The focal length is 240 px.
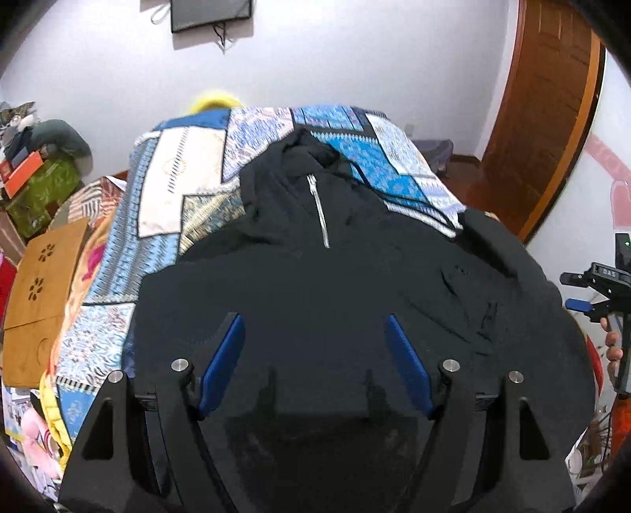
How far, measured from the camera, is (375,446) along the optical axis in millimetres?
150

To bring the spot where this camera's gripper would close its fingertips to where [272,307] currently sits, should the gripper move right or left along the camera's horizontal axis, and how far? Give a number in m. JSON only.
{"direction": "left", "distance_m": 0.045}

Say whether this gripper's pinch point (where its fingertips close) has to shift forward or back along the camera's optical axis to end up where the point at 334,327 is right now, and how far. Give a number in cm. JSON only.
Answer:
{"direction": "forward", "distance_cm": 10.3}

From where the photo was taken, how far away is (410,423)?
0.531ft

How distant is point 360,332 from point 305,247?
0.12 metres

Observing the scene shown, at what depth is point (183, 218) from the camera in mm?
379

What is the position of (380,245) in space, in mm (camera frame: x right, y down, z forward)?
(83, -12, 307)

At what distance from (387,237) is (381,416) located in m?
0.22

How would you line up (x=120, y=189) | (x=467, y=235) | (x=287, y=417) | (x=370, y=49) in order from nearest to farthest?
(x=287, y=417)
(x=467, y=235)
(x=120, y=189)
(x=370, y=49)

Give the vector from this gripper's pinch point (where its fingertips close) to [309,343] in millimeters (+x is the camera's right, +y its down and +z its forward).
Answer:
(-6, 50, 90)

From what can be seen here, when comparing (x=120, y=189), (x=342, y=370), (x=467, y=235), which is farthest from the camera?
(x=120, y=189)

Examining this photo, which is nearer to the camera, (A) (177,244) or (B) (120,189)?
(A) (177,244)

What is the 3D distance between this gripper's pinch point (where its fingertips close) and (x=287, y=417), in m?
0.11

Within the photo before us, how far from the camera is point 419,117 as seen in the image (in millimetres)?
1385

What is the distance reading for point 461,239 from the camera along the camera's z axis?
34.2cm

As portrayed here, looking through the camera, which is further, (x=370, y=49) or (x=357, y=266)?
(x=370, y=49)

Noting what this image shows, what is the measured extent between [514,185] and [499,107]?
671 mm

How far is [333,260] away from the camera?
0.931 feet

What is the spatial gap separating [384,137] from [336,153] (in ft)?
0.92

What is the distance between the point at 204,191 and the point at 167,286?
0.732 feet

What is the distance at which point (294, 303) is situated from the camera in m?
0.25

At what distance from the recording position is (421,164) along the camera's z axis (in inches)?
22.62

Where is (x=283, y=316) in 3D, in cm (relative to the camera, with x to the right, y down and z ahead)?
(-3.3, 6.3, 23.7)

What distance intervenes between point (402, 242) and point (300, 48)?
1.23 metres

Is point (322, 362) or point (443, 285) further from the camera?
point (443, 285)

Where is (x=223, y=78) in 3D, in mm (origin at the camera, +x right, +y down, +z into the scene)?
(-482, -913, 939)

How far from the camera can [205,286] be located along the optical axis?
0.844 ft
